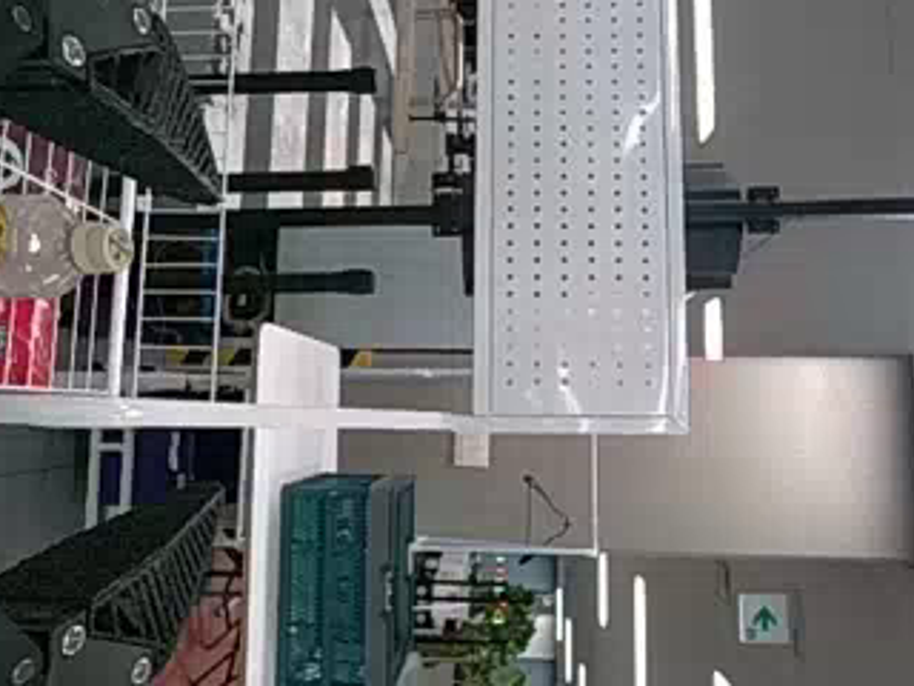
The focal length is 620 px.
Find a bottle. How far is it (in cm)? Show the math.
Pixel: (24, 250)
Opposite edges: (38, 195), (38, 295)
Apparent span = 295 - 195 = 100 px
Physical span: about 5.7 cm
Distance from the camera = focal length * physical span / apparent span = 620 * 5.7 / 100 = 35.3 cm
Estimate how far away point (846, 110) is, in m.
2.555
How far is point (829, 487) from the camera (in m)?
2.078
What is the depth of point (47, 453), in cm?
170.7
